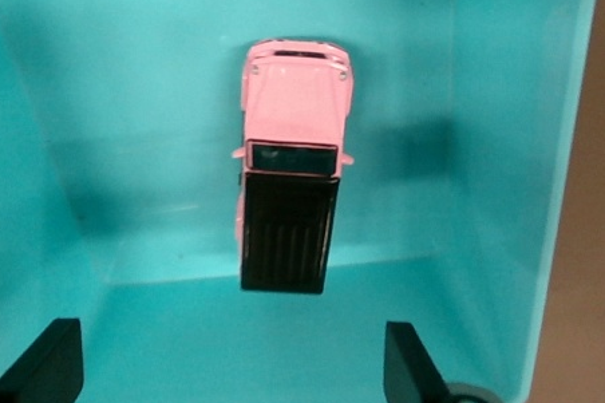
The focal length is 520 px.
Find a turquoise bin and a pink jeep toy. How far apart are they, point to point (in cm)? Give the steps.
Turquoise bin: pixel (509, 225), depth ~ 21.5 cm
Pink jeep toy: pixel (293, 162), depth ~ 23.7 cm
Offset across the image ~ 9.3 cm
Depth offset = 23.7 - 21.5 = 2.2 cm
Straight-line distance = sqrt(offset across the image**2 + depth offset**2) = sqrt(9.3**2 + 2.2**2) = 9.6 cm
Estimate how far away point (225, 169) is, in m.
0.292
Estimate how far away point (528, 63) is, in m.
0.184
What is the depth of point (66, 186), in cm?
29.6
